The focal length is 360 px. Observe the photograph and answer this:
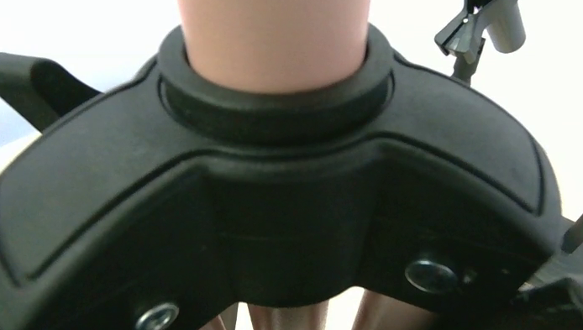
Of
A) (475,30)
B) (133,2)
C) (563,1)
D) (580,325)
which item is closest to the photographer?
(580,325)

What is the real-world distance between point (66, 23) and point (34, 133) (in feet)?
0.571

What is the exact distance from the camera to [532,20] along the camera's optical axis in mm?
455

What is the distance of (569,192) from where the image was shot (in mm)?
452

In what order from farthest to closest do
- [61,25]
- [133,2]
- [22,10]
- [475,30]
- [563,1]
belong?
[133,2]
[61,25]
[22,10]
[563,1]
[475,30]

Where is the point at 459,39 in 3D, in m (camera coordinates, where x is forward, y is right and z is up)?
(0.321, 0.155, 0.116)

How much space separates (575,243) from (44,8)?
724 mm

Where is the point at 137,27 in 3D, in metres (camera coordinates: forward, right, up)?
(0.629, -0.263, 0.236)

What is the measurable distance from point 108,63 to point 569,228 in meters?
0.693

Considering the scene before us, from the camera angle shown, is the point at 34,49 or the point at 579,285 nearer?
the point at 579,285

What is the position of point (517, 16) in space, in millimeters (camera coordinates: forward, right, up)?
(340, 225, 147)

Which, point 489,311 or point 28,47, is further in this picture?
point 28,47

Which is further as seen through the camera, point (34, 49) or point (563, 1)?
point (34, 49)

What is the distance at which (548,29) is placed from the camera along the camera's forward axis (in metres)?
0.449

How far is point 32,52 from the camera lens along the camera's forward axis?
1.753ft

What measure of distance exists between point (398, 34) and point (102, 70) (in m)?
0.501

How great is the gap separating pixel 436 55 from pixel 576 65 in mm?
194

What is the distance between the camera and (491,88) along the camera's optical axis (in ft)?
1.787

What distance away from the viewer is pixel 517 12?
33.4 cm

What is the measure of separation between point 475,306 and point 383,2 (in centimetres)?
62.6

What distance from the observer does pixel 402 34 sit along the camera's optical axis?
0.593 m

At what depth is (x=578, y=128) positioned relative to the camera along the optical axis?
487 mm

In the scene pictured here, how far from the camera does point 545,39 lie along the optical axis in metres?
0.457
